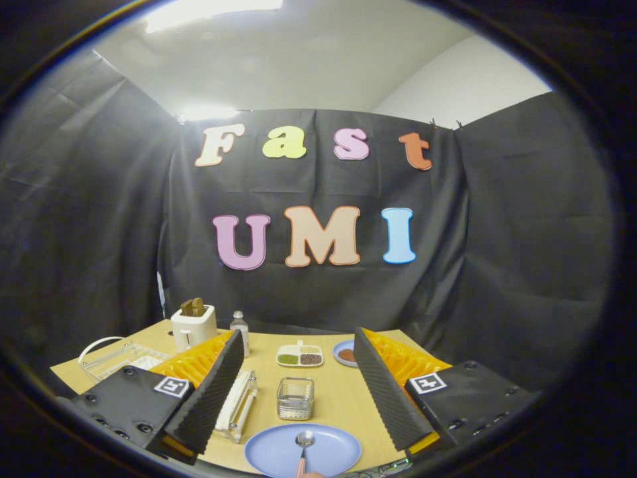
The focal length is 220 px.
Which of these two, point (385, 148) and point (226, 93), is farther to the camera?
point (226, 93)

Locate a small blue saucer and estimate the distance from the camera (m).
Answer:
[345, 354], 0.658 m

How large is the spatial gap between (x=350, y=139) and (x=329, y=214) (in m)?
0.541

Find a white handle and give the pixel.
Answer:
(96, 342)

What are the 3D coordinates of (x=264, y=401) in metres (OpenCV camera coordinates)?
(-0.126, 0.476, 0.387)

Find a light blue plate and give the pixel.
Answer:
(275, 453)

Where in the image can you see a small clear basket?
(295, 398)

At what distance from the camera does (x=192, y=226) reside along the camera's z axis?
3.286 ft

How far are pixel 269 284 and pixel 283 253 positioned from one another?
0.608 ft

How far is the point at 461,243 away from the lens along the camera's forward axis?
3.341ft

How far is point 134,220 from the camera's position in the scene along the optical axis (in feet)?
2.654

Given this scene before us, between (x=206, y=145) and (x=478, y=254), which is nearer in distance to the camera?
(x=478, y=254)

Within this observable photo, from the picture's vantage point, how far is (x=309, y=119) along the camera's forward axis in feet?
3.646

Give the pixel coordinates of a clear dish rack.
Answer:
[237, 405]

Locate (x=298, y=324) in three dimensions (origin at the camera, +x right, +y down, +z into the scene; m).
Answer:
(-0.090, 0.476, 0.983)

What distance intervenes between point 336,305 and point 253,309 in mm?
407

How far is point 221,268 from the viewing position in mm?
997

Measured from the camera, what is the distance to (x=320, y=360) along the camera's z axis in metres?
0.624

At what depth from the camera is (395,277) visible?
101.6 cm

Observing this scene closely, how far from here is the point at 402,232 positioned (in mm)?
1046

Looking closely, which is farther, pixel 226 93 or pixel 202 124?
pixel 226 93

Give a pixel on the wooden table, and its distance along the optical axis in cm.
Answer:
(337, 392), 45.2 cm

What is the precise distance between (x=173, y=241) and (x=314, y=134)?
1031 millimetres
